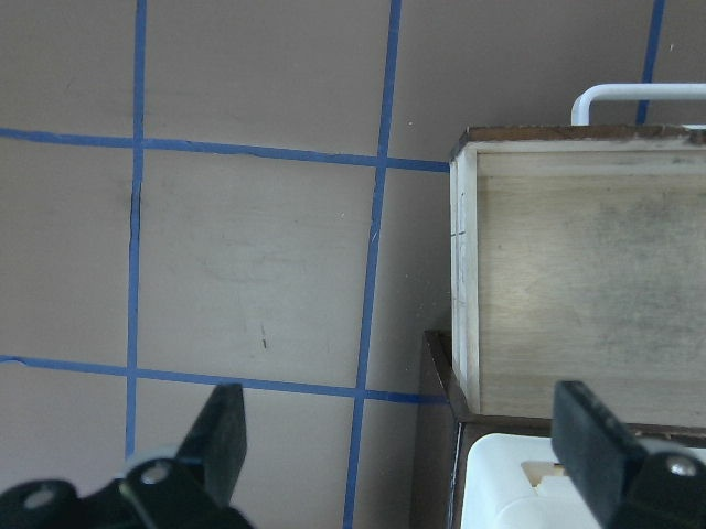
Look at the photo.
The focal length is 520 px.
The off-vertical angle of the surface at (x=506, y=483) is 0°.
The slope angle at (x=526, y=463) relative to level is 86°.
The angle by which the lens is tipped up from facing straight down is 8°.
